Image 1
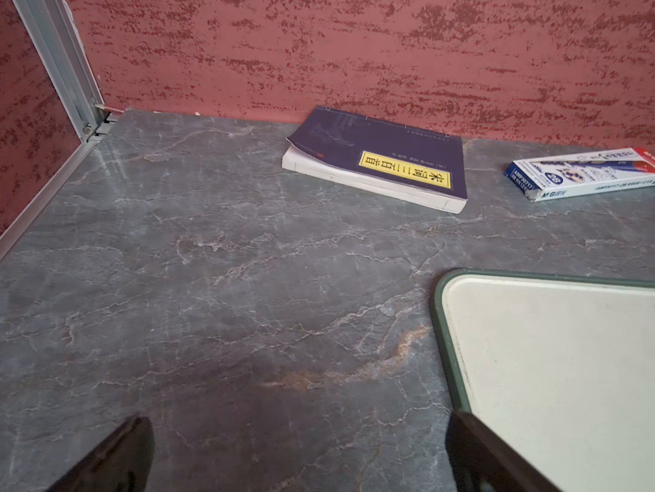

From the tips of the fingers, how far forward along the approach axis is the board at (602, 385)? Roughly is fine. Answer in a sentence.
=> For the fingertips to be even with the board at (602, 385), the arm must advance 78 mm.
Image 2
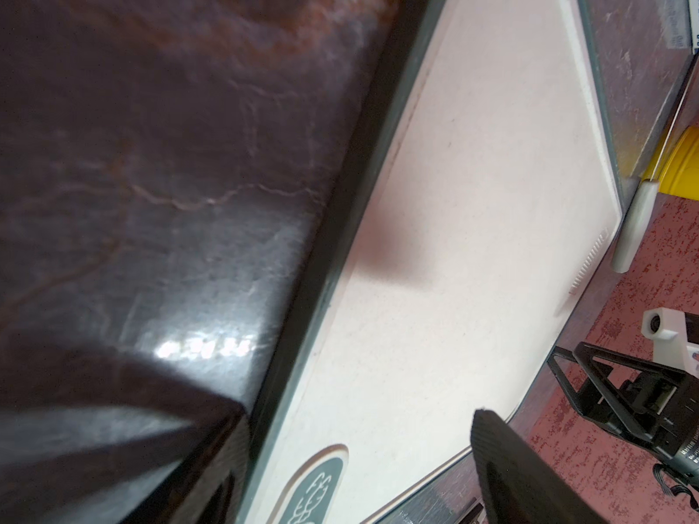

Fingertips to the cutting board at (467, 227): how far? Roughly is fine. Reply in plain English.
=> Distance from the fingertips to the cutting board at (467, 227): 81 mm.
